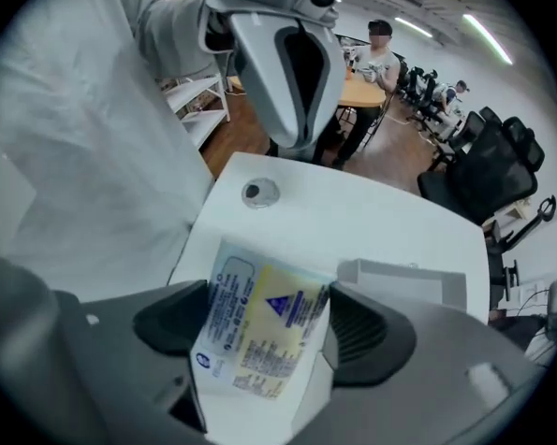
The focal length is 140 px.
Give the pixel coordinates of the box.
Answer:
(403, 279)

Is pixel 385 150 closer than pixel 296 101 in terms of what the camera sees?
No

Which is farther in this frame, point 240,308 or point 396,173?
point 396,173

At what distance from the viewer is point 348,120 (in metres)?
1.560

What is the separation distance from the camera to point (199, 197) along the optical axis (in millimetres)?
235

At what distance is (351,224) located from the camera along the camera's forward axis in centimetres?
21.5

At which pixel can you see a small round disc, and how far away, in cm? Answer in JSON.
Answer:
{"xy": [259, 193], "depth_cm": 23.9}

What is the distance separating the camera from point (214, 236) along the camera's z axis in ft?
0.707

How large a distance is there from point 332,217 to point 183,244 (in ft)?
0.826

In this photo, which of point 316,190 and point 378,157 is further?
point 378,157

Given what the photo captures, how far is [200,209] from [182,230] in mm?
52

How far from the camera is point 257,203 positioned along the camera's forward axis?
23.1 cm

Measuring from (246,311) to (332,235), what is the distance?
0.167 m

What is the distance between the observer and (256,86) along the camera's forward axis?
0.060 m

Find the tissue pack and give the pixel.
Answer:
[257,332]

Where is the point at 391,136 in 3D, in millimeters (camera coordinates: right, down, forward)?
(1807, -1342, 1676)

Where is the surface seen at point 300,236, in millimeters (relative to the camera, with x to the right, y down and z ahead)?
(32, 20, 209)

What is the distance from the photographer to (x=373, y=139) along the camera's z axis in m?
1.602

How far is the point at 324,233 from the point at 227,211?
161 millimetres

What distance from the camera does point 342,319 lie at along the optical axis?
0.067 m
